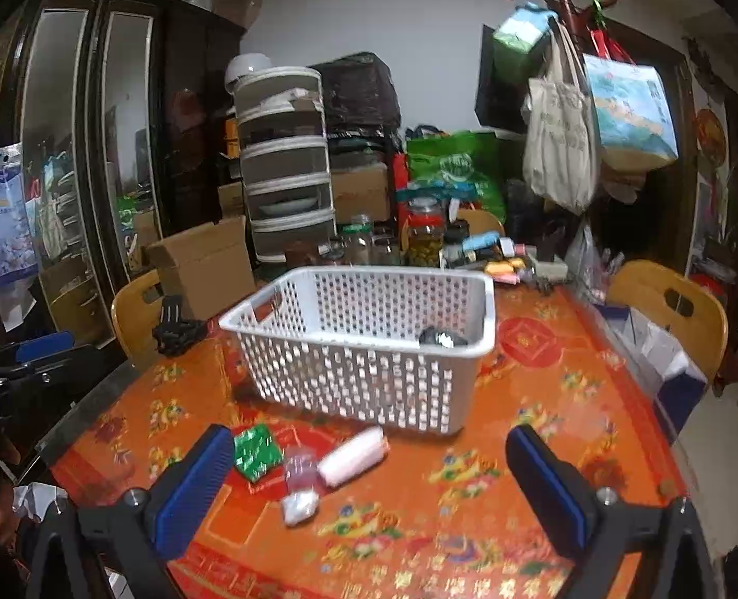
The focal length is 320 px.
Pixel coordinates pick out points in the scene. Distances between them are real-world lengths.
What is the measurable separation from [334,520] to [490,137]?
1316 millimetres

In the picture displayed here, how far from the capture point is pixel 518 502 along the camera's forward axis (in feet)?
0.77

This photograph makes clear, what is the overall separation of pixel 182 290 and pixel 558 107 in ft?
3.56

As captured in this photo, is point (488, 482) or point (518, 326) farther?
point (518, 326)

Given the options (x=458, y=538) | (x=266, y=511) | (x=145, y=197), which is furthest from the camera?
(x=145, y=197)

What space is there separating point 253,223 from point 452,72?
123.5cm

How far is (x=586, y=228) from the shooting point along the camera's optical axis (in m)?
0.82

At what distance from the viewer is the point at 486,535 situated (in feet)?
0.69

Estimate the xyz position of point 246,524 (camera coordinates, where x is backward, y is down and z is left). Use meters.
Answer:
(-0.234, 0.212, 0.119)

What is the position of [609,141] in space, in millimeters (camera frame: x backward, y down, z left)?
(-590, -438, -623)

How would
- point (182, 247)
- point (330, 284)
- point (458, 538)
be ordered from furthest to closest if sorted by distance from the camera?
point (182, 247) > point (330, 284) > point (458, 538)

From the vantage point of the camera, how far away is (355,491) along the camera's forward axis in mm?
272

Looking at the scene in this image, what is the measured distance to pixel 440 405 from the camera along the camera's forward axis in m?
0.29

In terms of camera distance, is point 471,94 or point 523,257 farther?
point 471,94

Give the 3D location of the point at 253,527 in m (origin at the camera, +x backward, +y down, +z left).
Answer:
(-0.232, 0.212, 0.112)

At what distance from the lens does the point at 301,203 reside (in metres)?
0.81

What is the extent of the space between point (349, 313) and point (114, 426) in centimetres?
43.5

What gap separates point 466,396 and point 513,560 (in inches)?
6.53

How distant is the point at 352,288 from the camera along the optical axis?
0.51 m

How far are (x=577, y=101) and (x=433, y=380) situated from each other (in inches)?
34.98

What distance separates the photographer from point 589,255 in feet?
2.66

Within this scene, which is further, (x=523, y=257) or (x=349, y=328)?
(x=523, y=257)

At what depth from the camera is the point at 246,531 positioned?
0.23 meters
